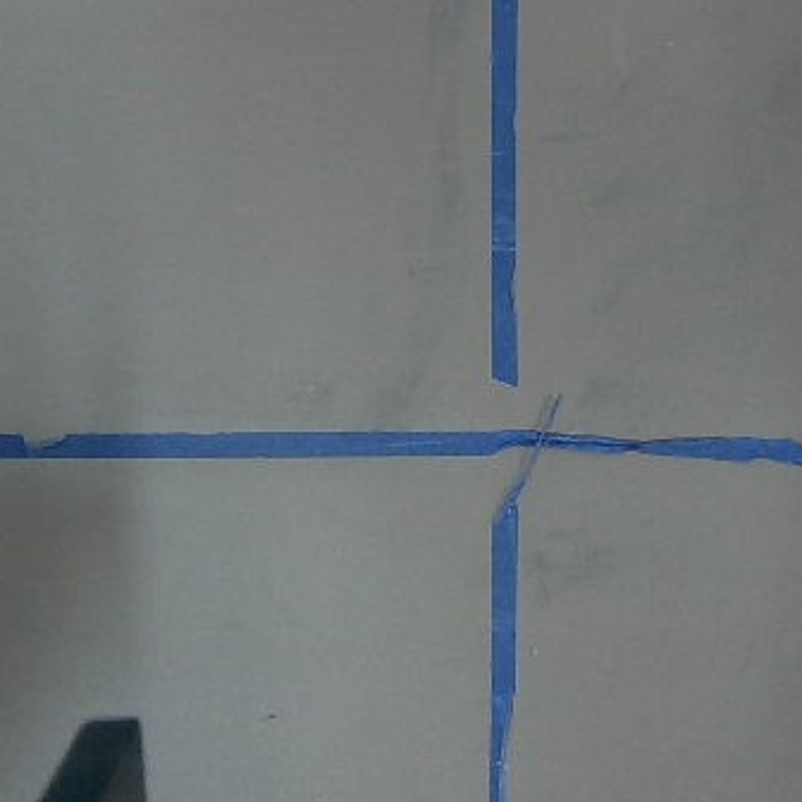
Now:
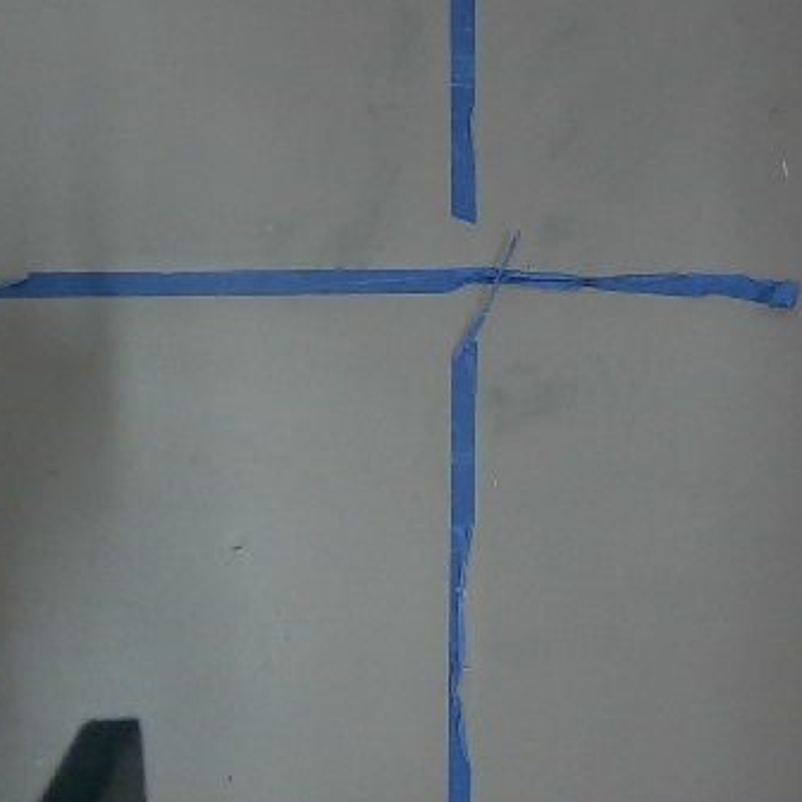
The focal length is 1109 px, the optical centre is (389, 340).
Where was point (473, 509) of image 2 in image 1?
[515, 679]
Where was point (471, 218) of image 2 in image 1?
[512, 380]
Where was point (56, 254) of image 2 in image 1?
[93, 415]
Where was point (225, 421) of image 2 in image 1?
[261, 585]
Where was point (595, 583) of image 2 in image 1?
[641, 757]
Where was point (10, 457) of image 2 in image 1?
[42, 621]
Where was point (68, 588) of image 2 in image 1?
hidden
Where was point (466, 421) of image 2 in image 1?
[507, 587]
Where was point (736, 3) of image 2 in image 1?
[777, 168]
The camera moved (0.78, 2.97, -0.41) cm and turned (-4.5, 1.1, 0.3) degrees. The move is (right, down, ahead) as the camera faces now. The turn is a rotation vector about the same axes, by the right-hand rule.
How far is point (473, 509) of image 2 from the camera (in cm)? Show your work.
In image 1: (515, 679)
Lens distortion: small
Without the rotation = (515, 679) rotated by (4.5, -1.1, -0.3) degrees = (493, 585)
Shift in y = 585 − 509 = 76 px
Pixels from centre = 585 − 340 = 245 px
Depth = (focal length × move down − pixels from centre × move ahead) / shift = (1109 × 2.97 − 245 × (-0.41)) / 76 = (3293.73 − (-100.45)) / 76 = 3394.18 / 76 = 44.7 cm
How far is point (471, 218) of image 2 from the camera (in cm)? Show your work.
In image 1: (512, 380)
Lens distortion: small
Without the rotation = (512, 380) rotated by (4.5, -1.1, -0.3) degrees = (490, 292)
Shift in y = 292 − 218 = 74 px
Pixels from centre = 292 − 340 = -48 px
Depth = (focal length × move down − pixels from centre × move ahead) / shift = (1109 × 2.97 − (-48) × (-0.41)) / 74 = (3293.73 − 19.68) / 74 = 3274.05 / 74 = 44.2 cm
